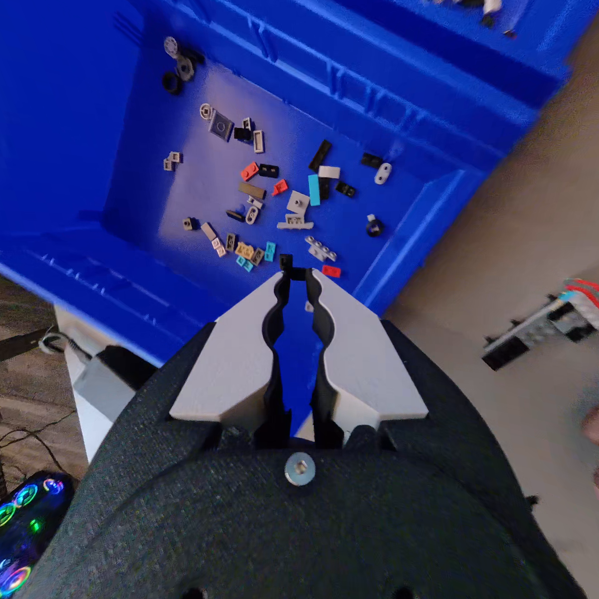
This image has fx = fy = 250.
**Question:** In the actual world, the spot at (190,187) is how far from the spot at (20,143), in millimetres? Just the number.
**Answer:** 111

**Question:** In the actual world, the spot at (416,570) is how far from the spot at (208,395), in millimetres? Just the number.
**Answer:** 55

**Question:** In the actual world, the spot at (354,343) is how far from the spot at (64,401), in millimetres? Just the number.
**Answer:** 2184

